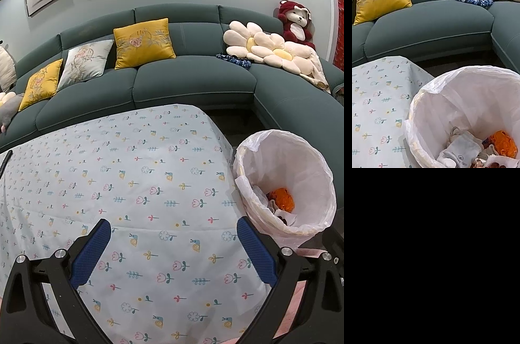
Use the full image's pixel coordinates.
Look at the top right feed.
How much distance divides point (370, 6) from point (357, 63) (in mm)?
469

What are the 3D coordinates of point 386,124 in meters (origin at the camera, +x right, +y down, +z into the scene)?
(-0.099, 0.075, 0.329)

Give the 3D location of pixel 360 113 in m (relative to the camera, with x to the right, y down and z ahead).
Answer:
(-0.174, 0.057, 0.369)

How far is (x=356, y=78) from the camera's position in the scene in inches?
19.33

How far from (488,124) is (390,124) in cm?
25.6

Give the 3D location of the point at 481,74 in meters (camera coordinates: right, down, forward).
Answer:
(0.098, -0.023, 0.372)

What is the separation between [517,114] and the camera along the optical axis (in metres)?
0.361

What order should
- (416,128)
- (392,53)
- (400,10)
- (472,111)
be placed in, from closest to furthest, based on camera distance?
(416,128), (472,111), (392,53), (400,10)

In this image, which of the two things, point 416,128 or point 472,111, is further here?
point 472,111

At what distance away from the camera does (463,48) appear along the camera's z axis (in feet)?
3.184

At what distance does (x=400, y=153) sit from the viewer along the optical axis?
0.273 meters

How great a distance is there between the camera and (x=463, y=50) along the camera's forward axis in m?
0.989

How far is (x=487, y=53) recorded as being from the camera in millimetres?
1201

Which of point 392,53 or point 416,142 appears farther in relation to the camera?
point 392,53

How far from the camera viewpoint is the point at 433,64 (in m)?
1.241

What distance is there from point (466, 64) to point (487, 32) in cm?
34.8

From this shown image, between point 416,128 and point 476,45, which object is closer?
point 416,128

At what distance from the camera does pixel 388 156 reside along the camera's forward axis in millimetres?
273

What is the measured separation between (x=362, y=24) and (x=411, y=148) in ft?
3.695

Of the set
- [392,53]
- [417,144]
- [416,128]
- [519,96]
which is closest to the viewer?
[417,144]

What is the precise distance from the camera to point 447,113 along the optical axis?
1.332ft

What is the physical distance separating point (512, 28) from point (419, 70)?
49.7 centimetres

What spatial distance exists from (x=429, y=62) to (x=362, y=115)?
2.974 feet
